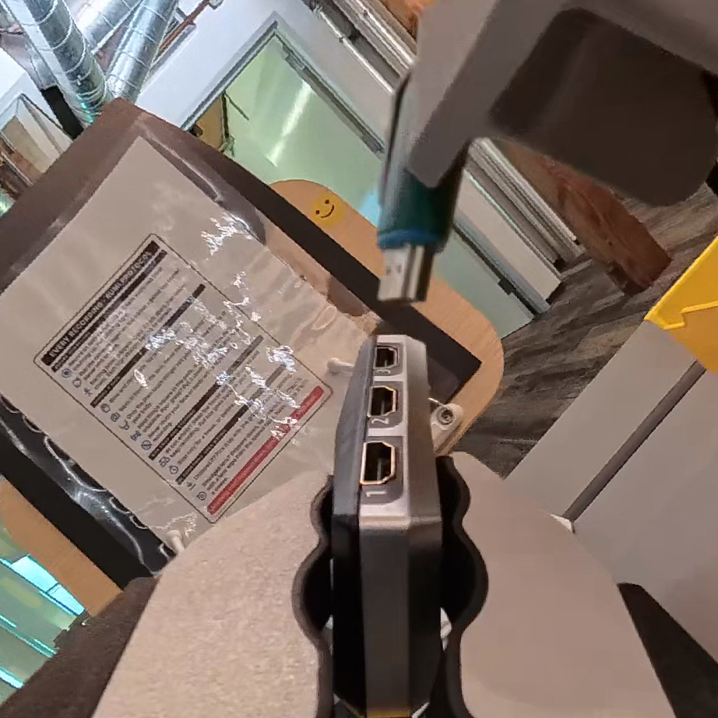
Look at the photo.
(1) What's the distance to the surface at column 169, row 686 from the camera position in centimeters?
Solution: Depth: 7.0 centimetres.
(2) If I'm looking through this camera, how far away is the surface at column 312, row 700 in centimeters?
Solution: It's roughly 6.7 centimetres from the lens.
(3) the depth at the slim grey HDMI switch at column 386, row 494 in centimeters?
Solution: It's roughly 9.7 centimetres from the lens.
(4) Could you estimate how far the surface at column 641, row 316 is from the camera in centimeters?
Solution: That's 286.2 centimetres.
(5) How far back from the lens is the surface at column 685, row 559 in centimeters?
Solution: Around 33.1 centimetres.
